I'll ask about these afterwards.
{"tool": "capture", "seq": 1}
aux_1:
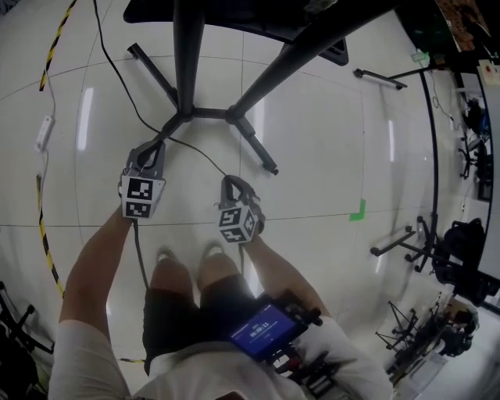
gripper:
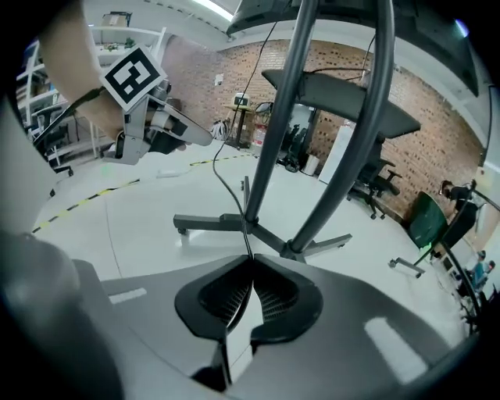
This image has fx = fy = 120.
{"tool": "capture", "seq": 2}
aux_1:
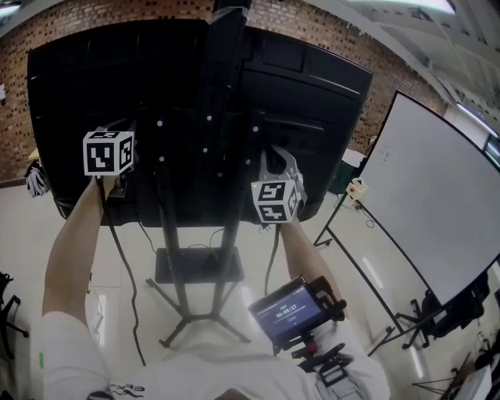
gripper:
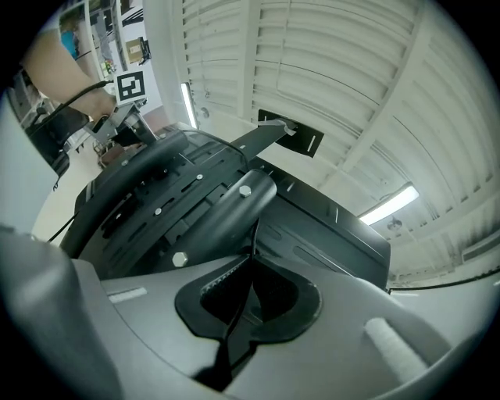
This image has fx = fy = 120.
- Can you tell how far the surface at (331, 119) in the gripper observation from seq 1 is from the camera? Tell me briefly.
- Approximately 145.2 cm.
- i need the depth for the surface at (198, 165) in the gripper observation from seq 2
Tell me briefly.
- That's 21.2 cm.
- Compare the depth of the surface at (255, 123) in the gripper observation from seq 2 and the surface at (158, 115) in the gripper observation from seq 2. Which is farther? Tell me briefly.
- The surface at (158, 115) in the gripper observation from seq 2.
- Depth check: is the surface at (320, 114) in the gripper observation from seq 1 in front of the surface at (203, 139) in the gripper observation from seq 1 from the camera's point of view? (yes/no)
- no
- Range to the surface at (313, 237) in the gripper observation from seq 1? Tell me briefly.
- Somewhere near 31.1 cm.
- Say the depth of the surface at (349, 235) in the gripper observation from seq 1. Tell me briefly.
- It's roughly 51.8 cm from the lens.
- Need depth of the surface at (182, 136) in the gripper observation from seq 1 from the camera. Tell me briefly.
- Close to 15.3 cm.
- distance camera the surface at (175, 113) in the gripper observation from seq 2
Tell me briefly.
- It's 221.4 cm away.
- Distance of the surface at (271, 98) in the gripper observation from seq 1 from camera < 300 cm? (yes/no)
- yes
